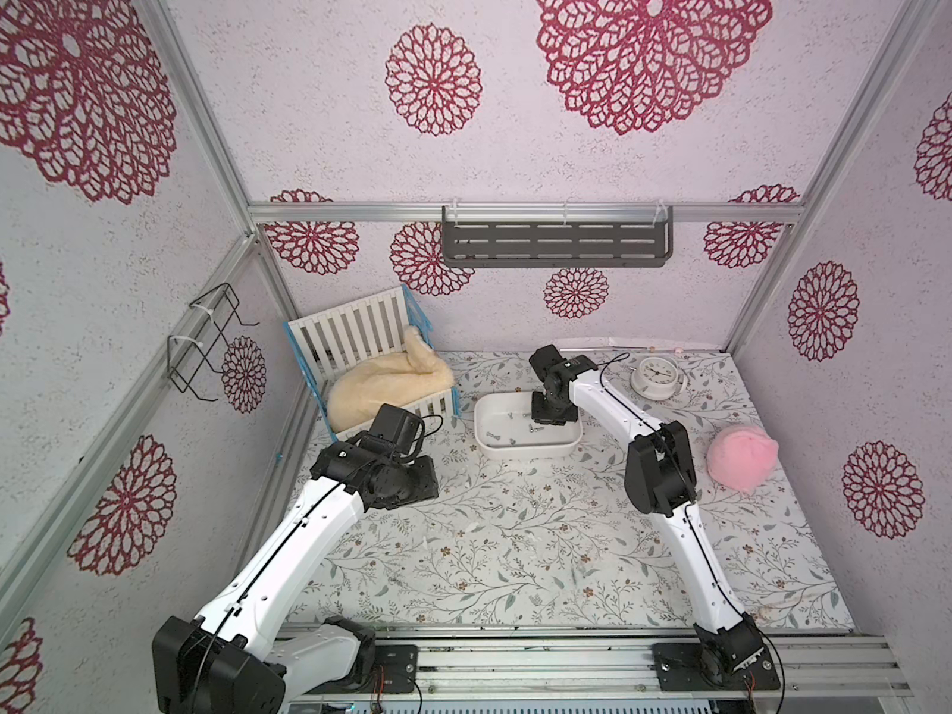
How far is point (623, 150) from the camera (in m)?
0.879
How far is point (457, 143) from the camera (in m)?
0.867
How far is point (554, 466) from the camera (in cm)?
101.3
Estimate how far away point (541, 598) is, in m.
0.832
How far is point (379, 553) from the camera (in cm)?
88.7
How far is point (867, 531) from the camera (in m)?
0.821
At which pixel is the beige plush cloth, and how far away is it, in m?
(362, 388), 1.036 m
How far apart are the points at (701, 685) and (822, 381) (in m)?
0.651
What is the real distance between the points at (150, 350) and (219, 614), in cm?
50.5
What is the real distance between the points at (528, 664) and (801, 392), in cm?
82.2
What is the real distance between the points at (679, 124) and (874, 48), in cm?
31.4
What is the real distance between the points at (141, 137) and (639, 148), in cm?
85.6
